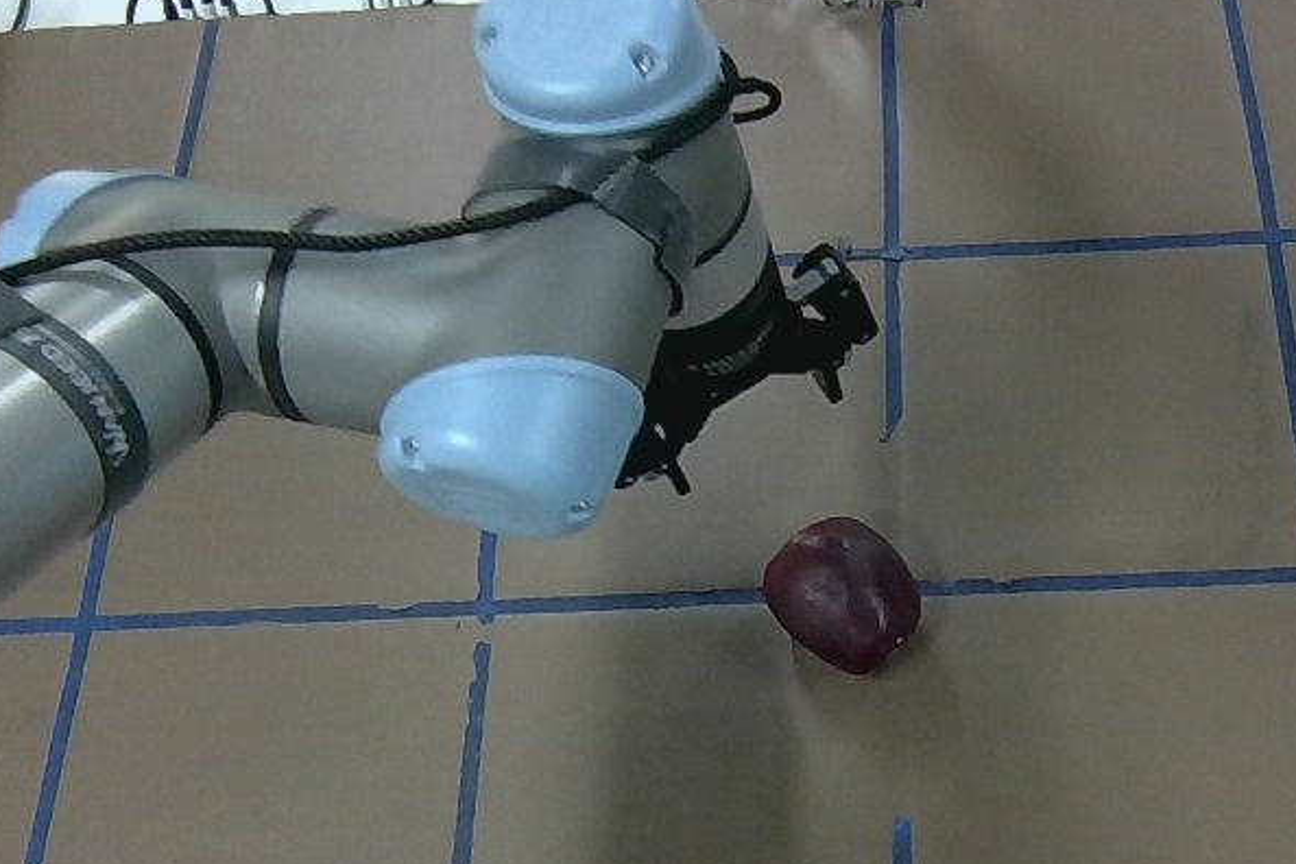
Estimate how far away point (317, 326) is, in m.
0.49
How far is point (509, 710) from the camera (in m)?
0.87
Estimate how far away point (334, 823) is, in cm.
84.1
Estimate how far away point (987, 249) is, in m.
0.98
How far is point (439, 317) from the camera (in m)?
0.48
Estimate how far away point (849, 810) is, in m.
0.83
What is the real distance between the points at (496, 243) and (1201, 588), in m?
0.51
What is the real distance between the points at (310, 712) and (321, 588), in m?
0.08
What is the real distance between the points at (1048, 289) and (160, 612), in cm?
57.4
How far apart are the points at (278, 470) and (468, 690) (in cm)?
20.2
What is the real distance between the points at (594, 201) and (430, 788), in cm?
45.4
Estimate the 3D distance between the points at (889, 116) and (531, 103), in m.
0.58
